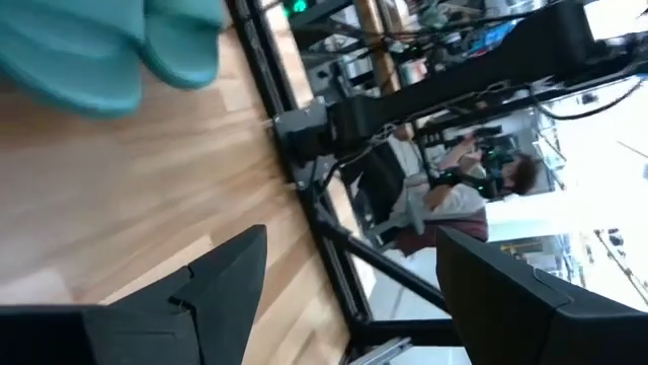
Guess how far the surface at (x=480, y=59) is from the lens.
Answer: 14.9 in
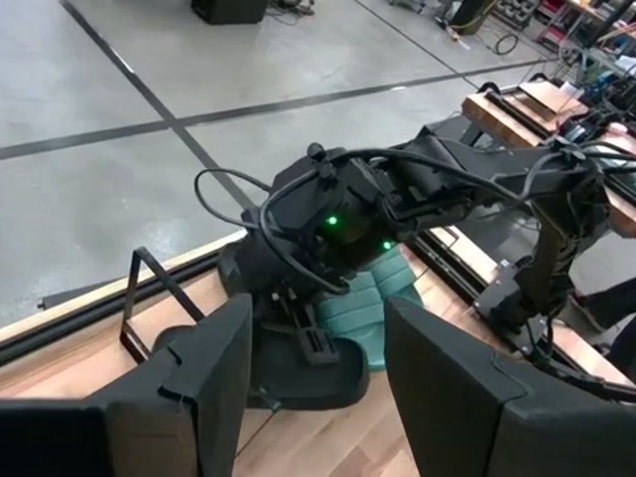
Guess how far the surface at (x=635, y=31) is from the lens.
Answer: 115.2 in
